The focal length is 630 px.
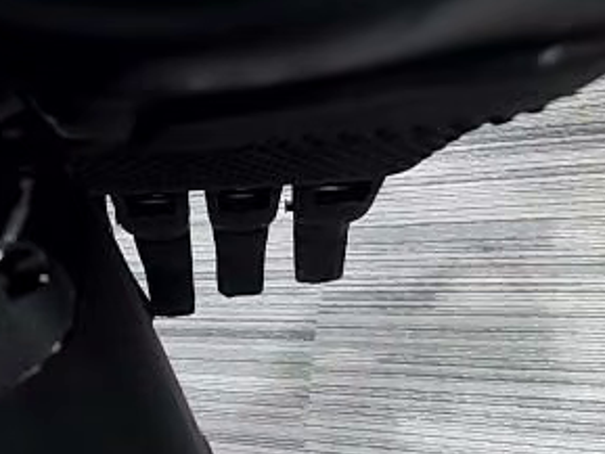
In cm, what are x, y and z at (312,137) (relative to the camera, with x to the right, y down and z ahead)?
(0.1, -0.9, 6.6)

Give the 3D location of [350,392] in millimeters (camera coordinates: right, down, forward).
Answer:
(48, 165, 640)

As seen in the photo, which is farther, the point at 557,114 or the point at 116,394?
the point at 557,114

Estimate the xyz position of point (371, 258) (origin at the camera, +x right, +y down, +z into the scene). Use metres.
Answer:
(0.069, 0.034, 0.698)

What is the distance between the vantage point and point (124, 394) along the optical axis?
0.065 meters

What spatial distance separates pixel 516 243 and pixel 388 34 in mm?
660

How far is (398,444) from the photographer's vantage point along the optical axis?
61.1 centimetres

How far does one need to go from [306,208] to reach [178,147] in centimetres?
5.4

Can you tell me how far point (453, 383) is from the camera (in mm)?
632

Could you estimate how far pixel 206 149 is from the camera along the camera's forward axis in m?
0.064

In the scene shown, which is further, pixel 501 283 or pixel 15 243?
pixel 501 283

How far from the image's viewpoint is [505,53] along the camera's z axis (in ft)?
0.190

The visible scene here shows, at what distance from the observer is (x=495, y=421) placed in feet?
2.009

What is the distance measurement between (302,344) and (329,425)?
0.297ft

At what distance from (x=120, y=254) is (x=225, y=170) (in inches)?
0.59

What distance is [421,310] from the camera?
2.189 ft

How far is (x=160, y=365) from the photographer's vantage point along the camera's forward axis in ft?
0.238

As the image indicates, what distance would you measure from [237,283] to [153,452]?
100 mm

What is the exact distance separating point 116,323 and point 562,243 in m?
0.664

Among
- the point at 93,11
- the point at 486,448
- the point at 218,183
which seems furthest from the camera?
the point at 486,448

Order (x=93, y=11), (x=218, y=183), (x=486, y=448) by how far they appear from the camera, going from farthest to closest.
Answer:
(x=486, y=448) → (x=218, y=183) → (x=93, y=11)

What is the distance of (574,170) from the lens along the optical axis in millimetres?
703

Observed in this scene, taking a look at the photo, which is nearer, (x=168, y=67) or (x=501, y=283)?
(x=168, y=67)
